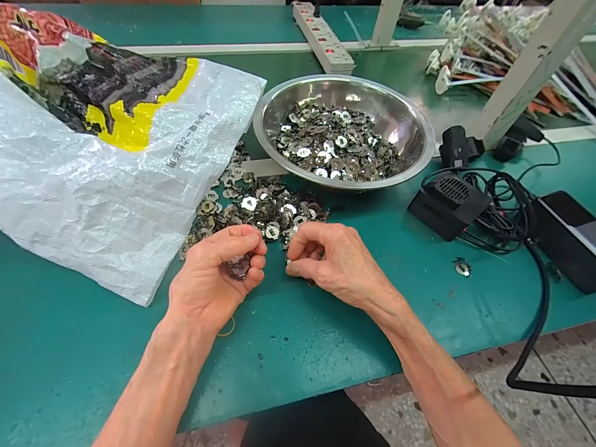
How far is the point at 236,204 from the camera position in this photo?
0.37 metres

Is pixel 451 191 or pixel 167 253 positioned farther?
pixel 451 191

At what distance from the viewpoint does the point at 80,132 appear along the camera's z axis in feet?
0.98

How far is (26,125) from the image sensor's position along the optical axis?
275 millimetres

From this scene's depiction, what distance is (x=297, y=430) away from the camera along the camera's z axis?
0.38 metres

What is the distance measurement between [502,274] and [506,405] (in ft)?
3.07

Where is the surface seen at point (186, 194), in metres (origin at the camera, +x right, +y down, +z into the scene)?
(-0.125, -0.033, 0.296)

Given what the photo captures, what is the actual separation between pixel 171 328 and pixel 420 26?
3.599ft

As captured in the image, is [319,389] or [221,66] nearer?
[319,389]

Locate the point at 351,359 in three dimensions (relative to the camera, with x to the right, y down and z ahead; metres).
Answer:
(0.057, 0.142, 0.277)

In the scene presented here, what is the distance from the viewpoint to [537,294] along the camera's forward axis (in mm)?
332

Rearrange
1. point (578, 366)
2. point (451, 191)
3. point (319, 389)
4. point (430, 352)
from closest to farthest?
1. point (430, 352)
2. point (319, 389)
3. point (451, 191)
4. point (578, 366)

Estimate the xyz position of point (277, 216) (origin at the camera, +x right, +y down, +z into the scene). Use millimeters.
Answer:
(-27, -9, 356)

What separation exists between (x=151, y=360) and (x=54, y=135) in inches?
10.07

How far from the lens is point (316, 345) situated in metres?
0.28

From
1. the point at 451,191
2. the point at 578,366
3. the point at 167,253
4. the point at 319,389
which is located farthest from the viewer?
the point at 578,366

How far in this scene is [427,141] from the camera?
38.2cm

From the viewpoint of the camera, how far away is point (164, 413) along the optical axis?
0.689ft

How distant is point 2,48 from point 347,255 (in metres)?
0.43

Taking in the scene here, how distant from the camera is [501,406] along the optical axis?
3.017ft

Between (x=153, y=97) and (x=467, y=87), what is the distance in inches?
28.02

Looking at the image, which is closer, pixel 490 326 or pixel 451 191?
pixel 490 326

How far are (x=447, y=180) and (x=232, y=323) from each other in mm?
327
